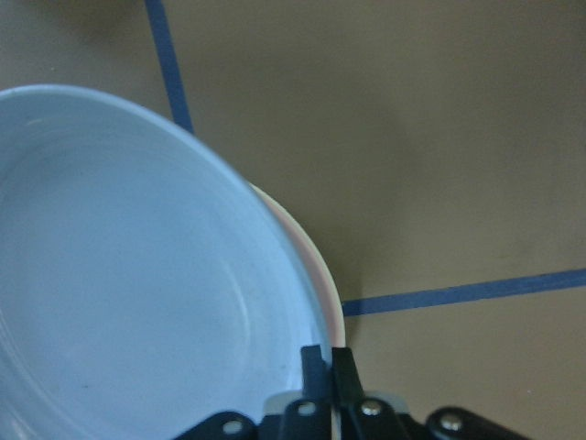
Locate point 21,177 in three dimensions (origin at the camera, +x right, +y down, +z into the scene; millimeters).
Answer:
(-122, -19, 190)

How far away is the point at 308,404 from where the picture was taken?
0.11 m

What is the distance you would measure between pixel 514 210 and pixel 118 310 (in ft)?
0.69

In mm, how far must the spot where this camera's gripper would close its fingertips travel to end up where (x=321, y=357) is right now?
15

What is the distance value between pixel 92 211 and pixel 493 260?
8.25 inches

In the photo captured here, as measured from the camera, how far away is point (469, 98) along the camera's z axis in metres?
0.22

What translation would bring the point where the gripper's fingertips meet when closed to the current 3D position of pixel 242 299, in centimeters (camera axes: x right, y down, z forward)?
(-3.8, -1.8, 5.3)

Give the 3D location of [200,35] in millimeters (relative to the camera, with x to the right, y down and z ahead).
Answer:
(-51, -100, 231)

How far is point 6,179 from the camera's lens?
0.621 ft

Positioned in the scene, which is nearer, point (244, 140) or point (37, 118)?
point (37, 118)

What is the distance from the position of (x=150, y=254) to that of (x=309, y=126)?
10.7 cm

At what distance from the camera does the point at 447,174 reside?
22.8 cm

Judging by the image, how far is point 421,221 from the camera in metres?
0.23

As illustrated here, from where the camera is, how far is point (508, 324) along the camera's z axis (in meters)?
0.24

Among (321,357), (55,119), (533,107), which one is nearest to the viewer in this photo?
(321,357)

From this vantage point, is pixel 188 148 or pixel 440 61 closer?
pixel 188 148

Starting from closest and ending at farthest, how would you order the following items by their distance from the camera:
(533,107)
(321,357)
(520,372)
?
(321,357) < (533,107) < (520,372)

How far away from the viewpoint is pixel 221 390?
21.4cm

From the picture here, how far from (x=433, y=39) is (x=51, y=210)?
0.20m

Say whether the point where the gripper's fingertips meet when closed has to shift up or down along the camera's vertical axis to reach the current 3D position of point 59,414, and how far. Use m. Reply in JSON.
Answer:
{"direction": "down", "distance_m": 0.042}

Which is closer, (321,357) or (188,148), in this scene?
(321,357)

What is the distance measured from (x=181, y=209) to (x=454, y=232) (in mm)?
146

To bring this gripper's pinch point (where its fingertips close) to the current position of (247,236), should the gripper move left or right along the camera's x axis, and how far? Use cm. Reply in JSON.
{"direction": "left", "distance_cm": 3.5}

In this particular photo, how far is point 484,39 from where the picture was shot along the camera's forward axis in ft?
0.70

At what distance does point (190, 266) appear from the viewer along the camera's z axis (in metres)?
0.21

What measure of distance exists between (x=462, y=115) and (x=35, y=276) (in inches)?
9.03

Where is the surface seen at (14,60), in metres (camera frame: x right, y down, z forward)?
(-0.165, -0.094, 0.248)
